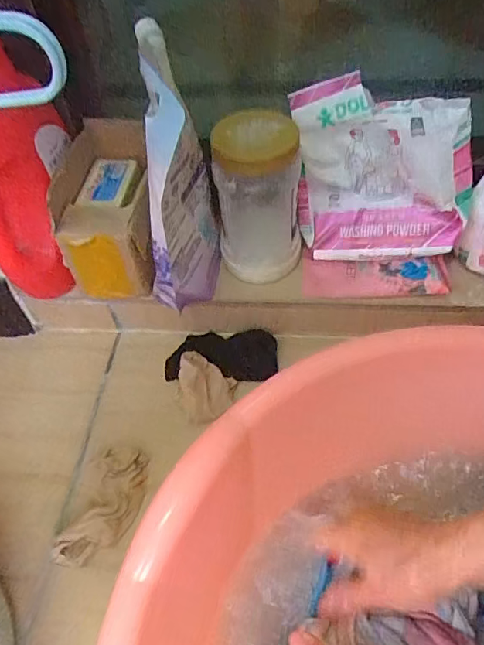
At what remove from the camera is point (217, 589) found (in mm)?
373

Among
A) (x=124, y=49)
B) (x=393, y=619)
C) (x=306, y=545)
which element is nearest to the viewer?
(x=393, y=619)

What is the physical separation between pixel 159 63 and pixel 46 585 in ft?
1.714

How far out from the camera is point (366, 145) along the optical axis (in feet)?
1.781

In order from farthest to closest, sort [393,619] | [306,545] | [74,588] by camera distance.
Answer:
[74,588], [306,545], [393,619]

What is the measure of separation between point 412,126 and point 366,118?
5.2 centimetres

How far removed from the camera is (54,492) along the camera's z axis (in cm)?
53.1

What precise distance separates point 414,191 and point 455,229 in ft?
0.198

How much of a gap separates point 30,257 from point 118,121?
19.4 cm

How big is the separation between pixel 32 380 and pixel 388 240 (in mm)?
475

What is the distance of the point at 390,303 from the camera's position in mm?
581

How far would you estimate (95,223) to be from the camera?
1.803ft

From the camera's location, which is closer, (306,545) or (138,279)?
(306,545)

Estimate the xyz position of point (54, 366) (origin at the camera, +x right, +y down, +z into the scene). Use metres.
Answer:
(-0.246, 0.058, 0.646)

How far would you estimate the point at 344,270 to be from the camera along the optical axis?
0.597 m

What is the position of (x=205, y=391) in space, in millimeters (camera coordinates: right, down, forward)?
(-41, 78, 550)

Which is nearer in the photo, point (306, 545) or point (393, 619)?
point (393, 619)

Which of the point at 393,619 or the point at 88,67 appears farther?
the point at 88,67

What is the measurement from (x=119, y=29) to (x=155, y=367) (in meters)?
0.381

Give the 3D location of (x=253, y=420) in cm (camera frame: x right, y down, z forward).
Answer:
(0.9, 7.3, 36.6)

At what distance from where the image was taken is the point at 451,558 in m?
0.324

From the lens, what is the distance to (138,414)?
58.7 centimetres

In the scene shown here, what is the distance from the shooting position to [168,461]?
1.787ft
